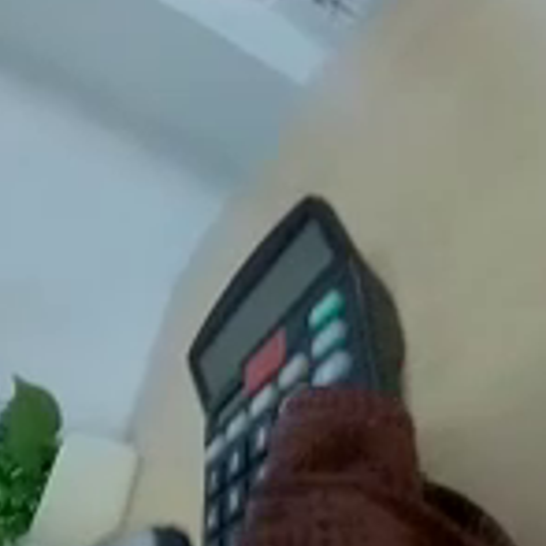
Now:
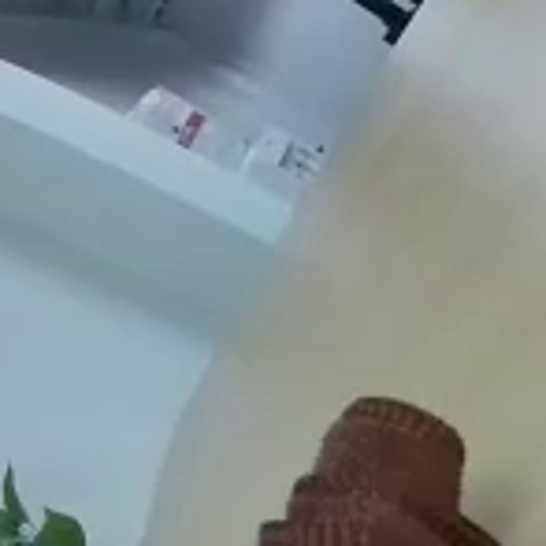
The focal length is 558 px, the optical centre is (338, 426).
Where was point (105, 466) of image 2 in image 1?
[92, 323]
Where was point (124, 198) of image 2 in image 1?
[133, 19]
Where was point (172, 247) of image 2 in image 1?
[186, 79]
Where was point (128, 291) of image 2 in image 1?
[131, 127]
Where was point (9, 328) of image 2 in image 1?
out of view
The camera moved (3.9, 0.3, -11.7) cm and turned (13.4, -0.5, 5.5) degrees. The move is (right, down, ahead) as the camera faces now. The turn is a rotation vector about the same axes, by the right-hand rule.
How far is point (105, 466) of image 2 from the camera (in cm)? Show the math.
In image 1: (92, 323)
Lens distortion: too large to triangulate
Depth ≈ 90.3 cm
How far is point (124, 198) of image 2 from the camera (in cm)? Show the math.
In image 1: (133, 19)
Lens distortion: too large to triangulate
Depth ≈ 126.7 cm
